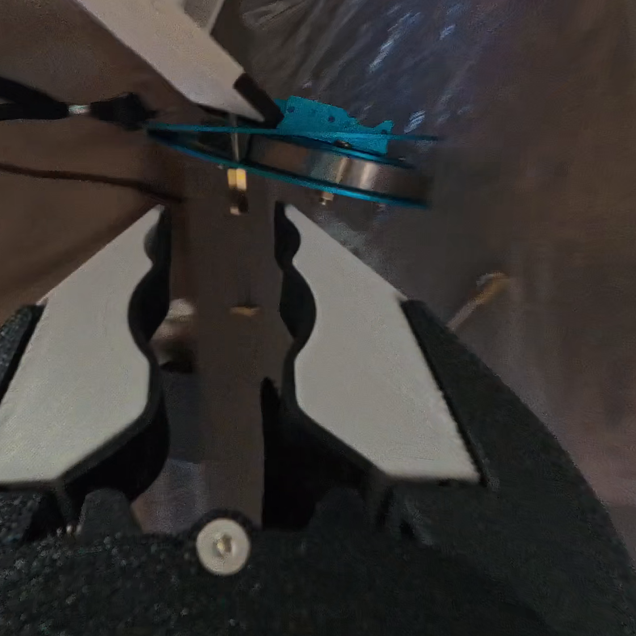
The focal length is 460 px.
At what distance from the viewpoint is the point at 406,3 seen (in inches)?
8.60

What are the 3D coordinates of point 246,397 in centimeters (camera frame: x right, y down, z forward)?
(-5.2, 5.0, 30.9)

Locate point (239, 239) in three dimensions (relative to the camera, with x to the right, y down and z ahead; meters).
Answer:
(-0.054, -0.053, 0.293)

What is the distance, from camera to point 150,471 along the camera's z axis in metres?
0.075

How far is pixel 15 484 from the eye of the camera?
0.059 metres

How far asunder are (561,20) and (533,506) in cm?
20.3

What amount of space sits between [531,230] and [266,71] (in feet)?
0.561

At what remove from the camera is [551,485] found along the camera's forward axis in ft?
0.238

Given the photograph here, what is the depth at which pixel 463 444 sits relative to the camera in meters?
0.075

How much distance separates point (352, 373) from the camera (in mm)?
82

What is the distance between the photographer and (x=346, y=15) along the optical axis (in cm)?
23.3

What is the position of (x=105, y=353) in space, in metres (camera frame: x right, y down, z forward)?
(-0.038, 0.006, 0.077)

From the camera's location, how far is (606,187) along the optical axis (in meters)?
0.199

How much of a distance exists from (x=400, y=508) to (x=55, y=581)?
4.3 centimetres

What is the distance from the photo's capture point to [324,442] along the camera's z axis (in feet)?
0.236

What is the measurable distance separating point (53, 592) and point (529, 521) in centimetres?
5.7
